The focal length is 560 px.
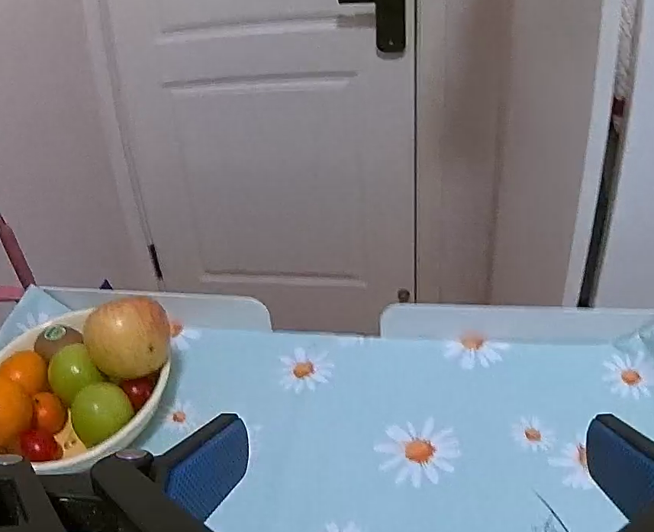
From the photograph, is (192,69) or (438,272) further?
(438,272)

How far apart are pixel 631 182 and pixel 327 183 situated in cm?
100.5

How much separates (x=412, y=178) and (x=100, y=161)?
0.832 metres

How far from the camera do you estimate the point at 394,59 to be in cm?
122.4

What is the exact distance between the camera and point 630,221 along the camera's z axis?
49.0cm

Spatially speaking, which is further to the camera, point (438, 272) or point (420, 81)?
point (438, 272)

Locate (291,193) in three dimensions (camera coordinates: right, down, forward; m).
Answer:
(-0.092, -0.186, 1.461)

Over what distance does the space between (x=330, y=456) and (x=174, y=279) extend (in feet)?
4.494

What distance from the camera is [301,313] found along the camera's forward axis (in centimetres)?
168.4

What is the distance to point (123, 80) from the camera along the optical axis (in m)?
1.368

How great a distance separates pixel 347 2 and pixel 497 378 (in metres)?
0.954

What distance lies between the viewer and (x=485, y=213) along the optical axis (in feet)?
4.560

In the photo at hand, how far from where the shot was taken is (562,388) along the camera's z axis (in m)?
0.444

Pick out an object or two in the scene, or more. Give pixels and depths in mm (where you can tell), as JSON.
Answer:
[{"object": "large red-yellow apple", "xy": [127, 337], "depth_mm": 429}, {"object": "cream bowl", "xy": [160, 397]}, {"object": "light blue daisy cloth", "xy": [420, 397], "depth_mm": 456}]

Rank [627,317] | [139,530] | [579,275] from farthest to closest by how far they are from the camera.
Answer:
1. [579,275]
2. [627,317]
3. [139,530]

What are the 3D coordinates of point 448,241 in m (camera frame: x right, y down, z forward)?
(0.313, -0.065, 1.455)

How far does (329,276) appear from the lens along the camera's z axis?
158.5 cm

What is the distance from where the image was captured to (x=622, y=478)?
0.332ft
